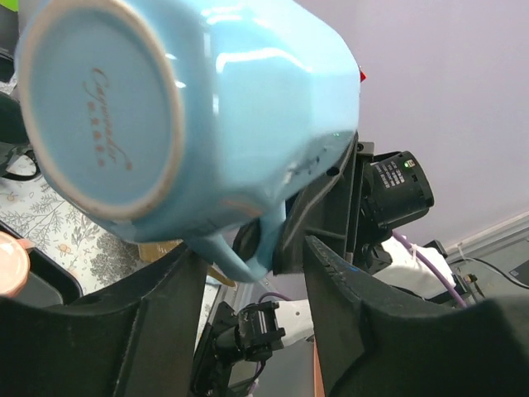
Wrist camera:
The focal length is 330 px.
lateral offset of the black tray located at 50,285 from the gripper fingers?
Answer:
It's 27.7 centimeters left.
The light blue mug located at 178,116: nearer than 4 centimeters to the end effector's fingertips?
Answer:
Nope.
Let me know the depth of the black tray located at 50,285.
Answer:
The camera is 42.9 centimeters from the black tray located at 50,285.
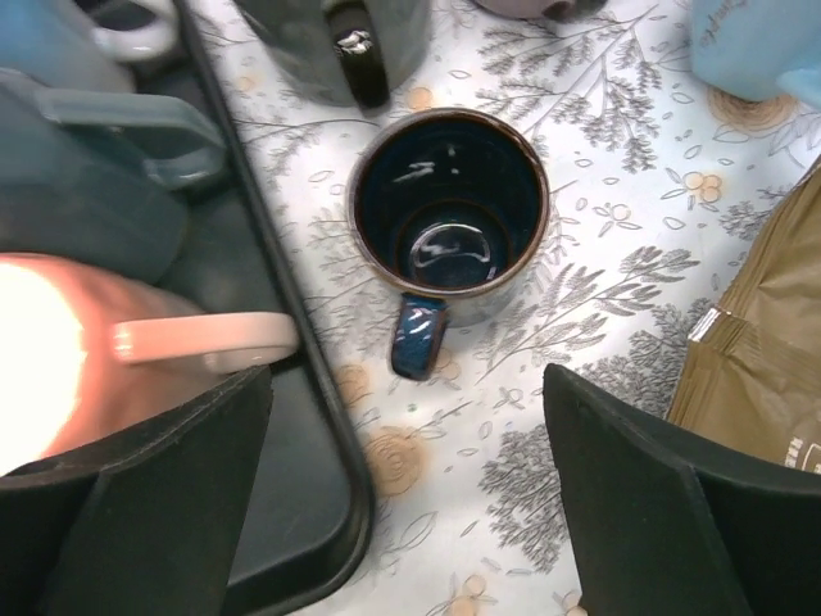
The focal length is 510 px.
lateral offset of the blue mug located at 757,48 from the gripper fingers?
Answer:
It's 13.5 centimeters right.
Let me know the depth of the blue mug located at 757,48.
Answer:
The camera is 19.4 centimeters from the blue mug located at 757,48.
